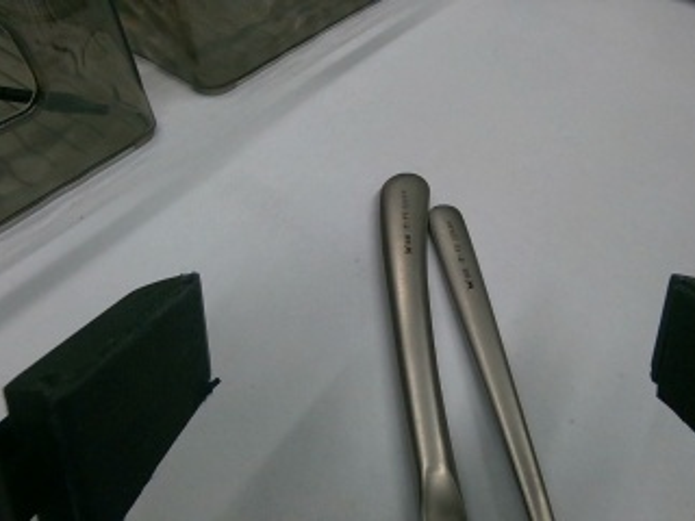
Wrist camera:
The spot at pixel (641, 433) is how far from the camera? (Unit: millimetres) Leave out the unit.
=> 124
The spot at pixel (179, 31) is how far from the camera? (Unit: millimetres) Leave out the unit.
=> 190
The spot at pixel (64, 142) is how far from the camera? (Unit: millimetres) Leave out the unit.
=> 164
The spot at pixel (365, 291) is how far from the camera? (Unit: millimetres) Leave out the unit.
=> 151
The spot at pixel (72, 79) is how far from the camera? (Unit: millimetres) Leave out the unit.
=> 155
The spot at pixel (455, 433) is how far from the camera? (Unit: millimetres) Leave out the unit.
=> 124
